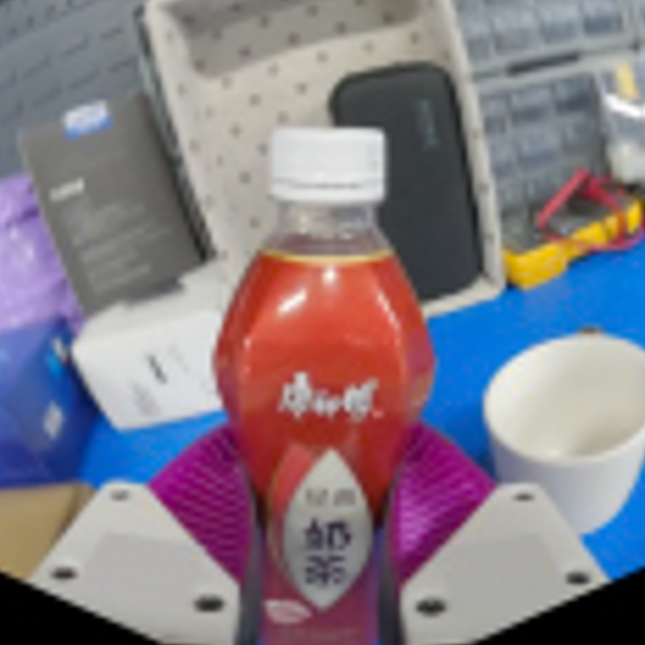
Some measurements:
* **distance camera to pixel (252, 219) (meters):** 0.49
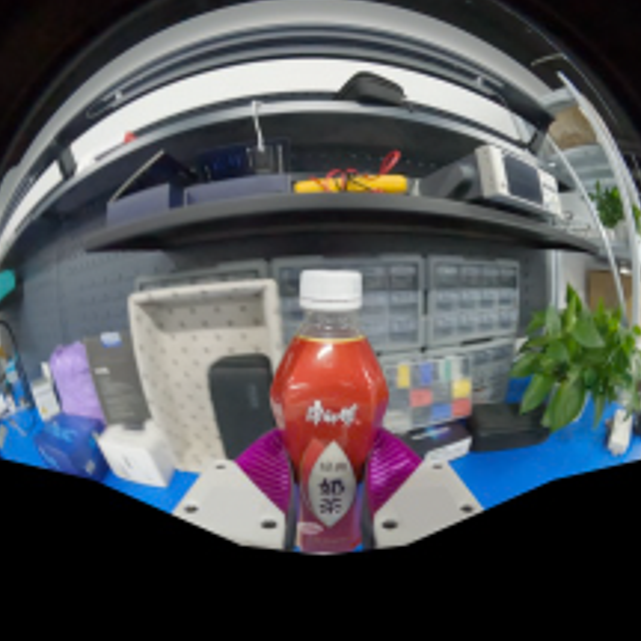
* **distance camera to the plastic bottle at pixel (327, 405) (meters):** 0.09
